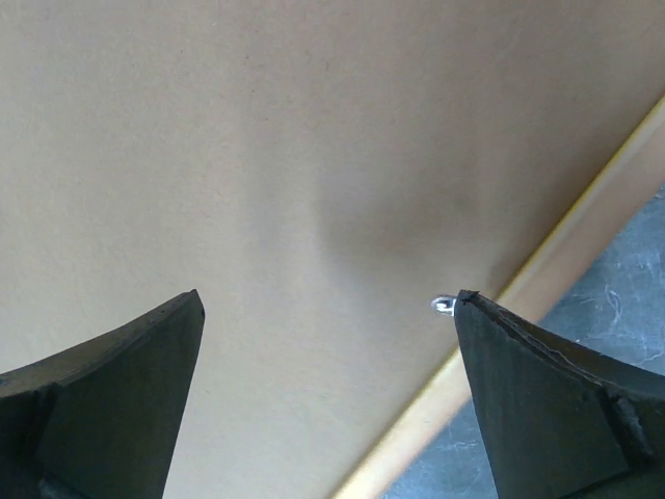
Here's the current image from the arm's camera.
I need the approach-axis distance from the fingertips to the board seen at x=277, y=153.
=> 7.9 centimetres
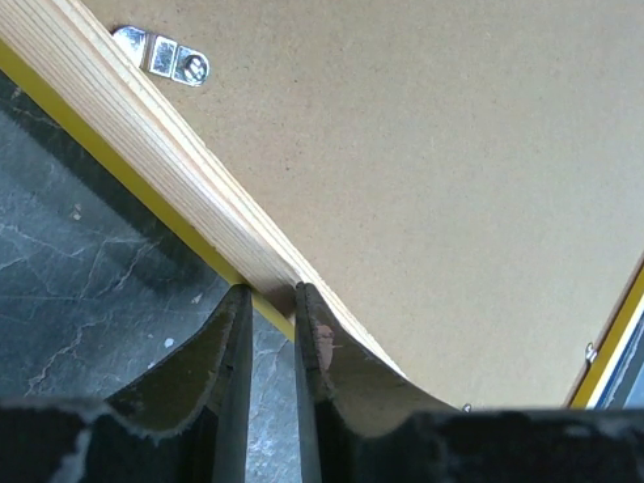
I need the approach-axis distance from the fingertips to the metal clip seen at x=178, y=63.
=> 2.7 centimetres
